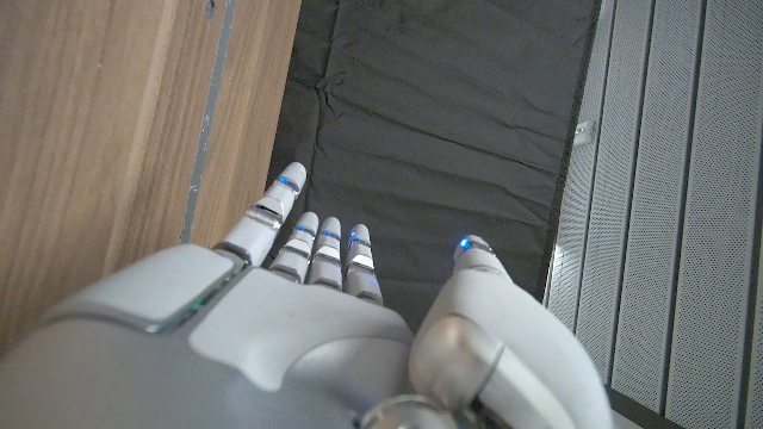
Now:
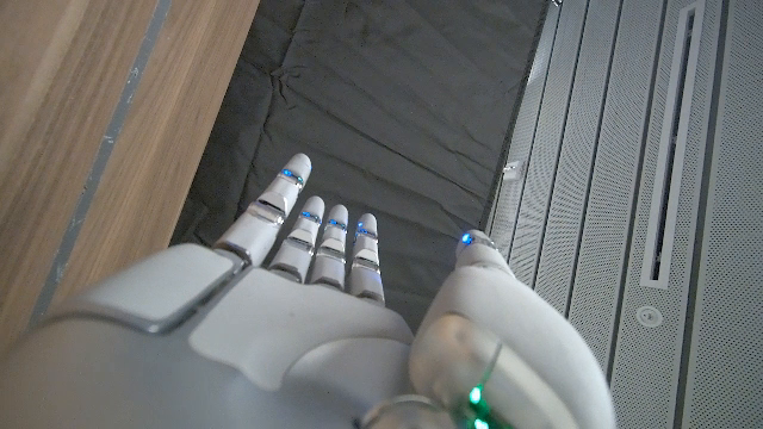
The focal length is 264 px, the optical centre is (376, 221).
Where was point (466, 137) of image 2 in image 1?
[527, 108]
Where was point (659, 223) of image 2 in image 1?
out of view
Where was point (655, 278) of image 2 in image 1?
out of view
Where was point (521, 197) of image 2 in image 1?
[596, 161]
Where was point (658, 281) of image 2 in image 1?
out of view
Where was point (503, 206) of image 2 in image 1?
[574, 177]
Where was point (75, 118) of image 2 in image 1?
[166, 177]
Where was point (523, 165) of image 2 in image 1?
[595, 123]
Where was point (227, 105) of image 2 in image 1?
[280, 127]
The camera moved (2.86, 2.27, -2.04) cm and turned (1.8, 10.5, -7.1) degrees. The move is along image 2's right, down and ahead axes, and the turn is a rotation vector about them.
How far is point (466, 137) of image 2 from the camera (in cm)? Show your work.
Match in image 1: (527, 108)
Lens distortion: small, but non-square pixels can throw off triangulation
Depth by eye ~ 90.9 cm
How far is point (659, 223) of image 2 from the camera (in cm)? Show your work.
Match in image 1: out of view, so can't triangulate
Depth by eye ~ 112.6 cm
